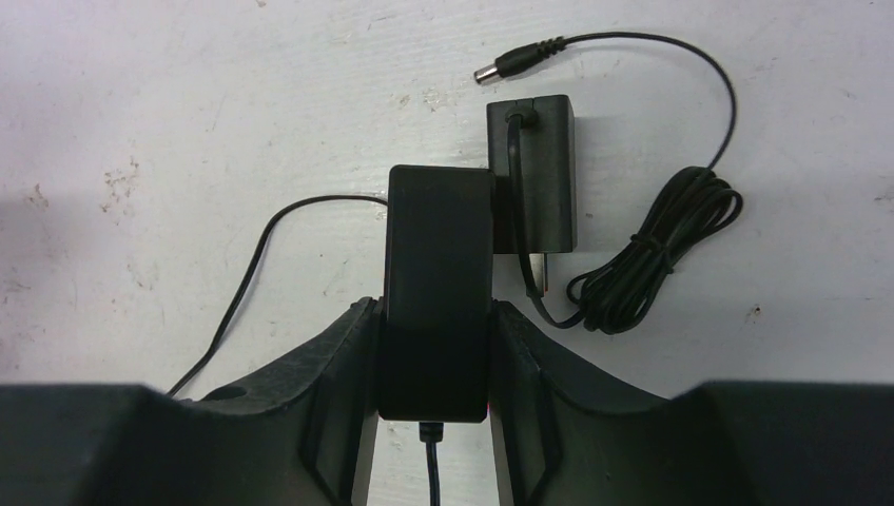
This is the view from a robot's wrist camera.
Question: Robot, how far are your fingertips from the freed adapter at (436, 242)?
A. 6.1 centimetres
B. 1.5 centimetres
C. 3.0 centimetres
Answer: C

